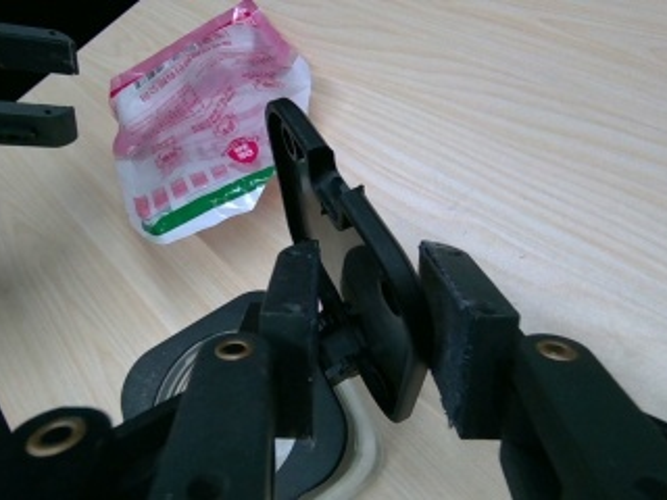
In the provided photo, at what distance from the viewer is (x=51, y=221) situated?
1.136 ft

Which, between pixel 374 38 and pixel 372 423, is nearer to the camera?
pixel 372 423

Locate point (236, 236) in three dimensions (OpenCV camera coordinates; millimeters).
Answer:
(-62, -9, 292)

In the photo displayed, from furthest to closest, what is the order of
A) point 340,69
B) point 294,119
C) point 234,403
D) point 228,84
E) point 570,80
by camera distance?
point 340,69
point 228,84
point 570,80
point 294,119
point 234,403

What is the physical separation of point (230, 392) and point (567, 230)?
225 millimetres

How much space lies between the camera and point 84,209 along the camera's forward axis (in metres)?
0.342

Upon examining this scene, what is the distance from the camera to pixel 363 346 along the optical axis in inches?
5.16

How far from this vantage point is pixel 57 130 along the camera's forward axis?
0.728 feet

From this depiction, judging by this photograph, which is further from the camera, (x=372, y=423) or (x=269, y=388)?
(x=372, y=423)

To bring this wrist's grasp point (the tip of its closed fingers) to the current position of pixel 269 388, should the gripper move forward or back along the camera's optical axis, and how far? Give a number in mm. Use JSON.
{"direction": "back", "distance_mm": 49}

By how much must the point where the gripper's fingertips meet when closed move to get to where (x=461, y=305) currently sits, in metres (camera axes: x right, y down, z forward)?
(0.013, 0.003, -0.036)

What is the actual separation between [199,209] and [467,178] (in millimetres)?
157

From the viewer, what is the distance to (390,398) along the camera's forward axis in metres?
0.121

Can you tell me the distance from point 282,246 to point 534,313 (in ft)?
0.477

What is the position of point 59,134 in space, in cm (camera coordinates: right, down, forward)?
(-13.6, -5.8, 22.3)

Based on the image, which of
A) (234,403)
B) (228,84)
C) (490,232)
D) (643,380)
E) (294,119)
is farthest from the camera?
(228,84)

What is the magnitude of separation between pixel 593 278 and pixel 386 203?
116mm

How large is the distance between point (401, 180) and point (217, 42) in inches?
7.43

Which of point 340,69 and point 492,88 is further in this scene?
point 340,69

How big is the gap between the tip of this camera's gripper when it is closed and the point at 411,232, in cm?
15.3

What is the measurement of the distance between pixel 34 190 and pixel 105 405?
0.693ft

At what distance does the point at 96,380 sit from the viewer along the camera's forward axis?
0.885 feet

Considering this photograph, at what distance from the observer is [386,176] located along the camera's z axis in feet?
0.929

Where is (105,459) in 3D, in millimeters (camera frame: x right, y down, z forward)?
(-29, 27, 58)

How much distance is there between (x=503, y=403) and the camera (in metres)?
0.076

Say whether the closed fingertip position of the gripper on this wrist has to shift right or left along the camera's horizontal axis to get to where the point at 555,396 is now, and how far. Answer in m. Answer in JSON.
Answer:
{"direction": "right", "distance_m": 0.021}

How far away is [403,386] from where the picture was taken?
4.23 inches
